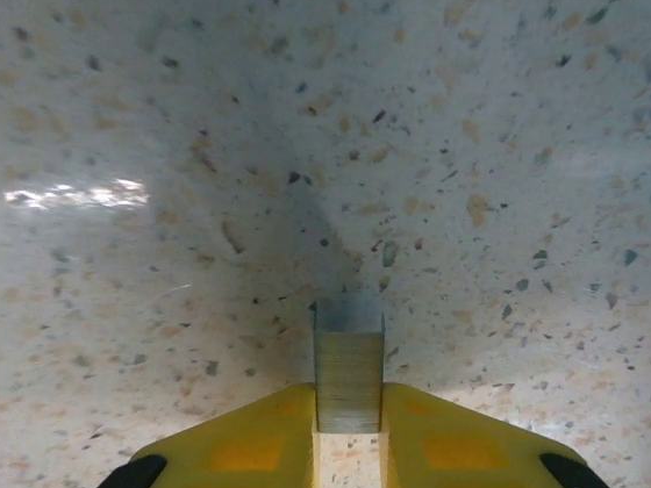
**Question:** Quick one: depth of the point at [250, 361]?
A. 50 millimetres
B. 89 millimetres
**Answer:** B.

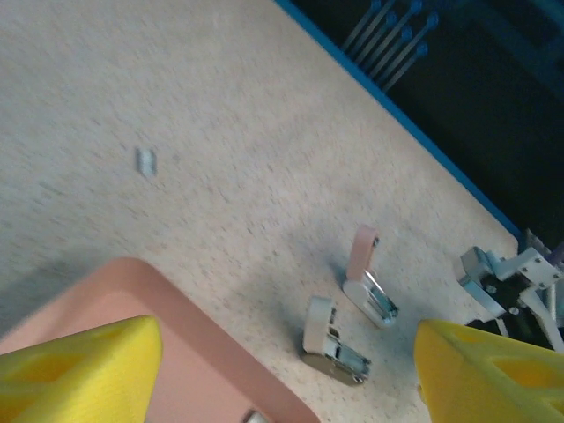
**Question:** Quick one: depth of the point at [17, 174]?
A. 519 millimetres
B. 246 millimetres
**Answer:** B.

